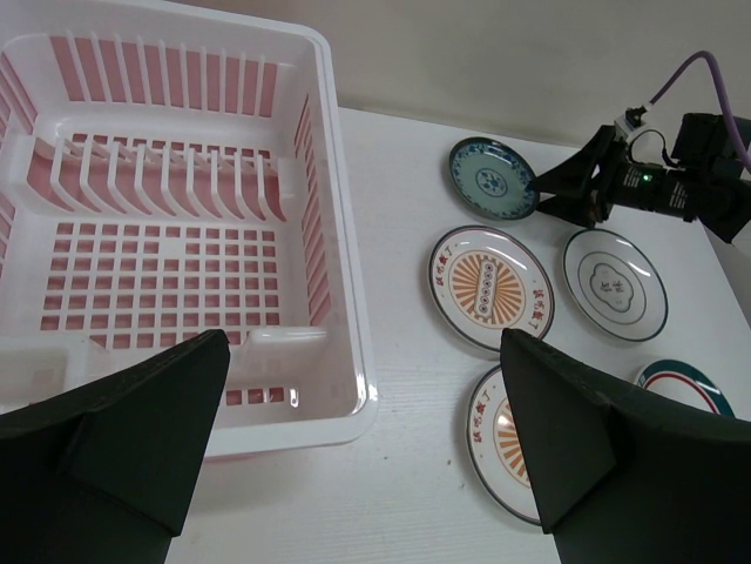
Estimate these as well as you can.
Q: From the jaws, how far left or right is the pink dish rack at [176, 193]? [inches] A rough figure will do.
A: left 8
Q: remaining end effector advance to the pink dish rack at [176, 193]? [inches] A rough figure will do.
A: 12
